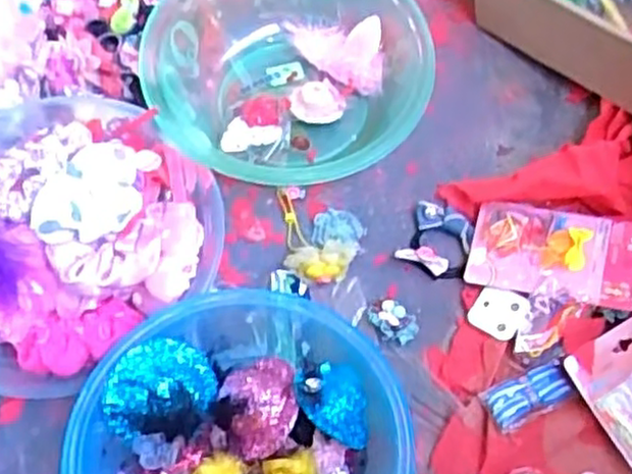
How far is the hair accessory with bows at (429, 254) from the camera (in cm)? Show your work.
Endpoints: (452, 208), (424, 271)
True size ≈ 5.8 cm
Size in pixels = √((452 - 424)² + (271 - 208)²) = 69 px
Focal length ≈ 760 px
Distance from the camera = focal length · true size / size in pixels = 760 · 5.8 / 69 = 63.9 cm
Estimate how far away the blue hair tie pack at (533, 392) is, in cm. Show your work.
Endpoints: (489, 416), (566, 373)
True size ≈ 6.9 cm
Size in pixels = √((566 - 489)² + (416 - 373)²) = 88 px
Distance from the camera = focal length · true size / size in pixels = 760 · 6.9 / 88 = 59.6 cm
